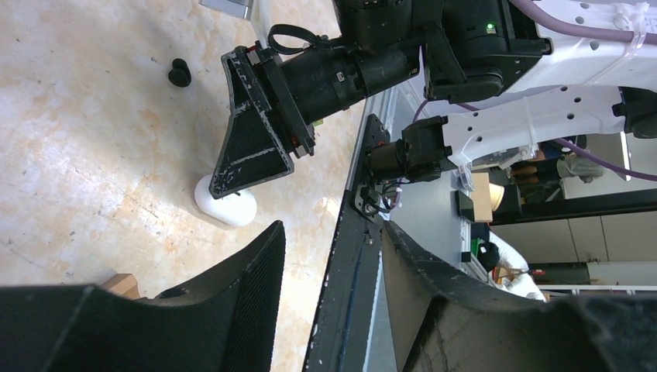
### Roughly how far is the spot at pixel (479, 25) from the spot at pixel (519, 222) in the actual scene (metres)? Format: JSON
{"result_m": 4.550}

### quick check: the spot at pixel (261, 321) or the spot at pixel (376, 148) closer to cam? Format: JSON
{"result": "spot at pixel (261, 321)"}

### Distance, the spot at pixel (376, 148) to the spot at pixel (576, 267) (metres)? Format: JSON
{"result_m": 4.226}

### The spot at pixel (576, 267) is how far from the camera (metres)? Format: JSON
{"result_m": 3.708}

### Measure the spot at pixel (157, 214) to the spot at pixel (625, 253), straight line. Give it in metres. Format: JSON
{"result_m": 4.625}

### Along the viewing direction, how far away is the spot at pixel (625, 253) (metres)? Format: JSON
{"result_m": 3.510}

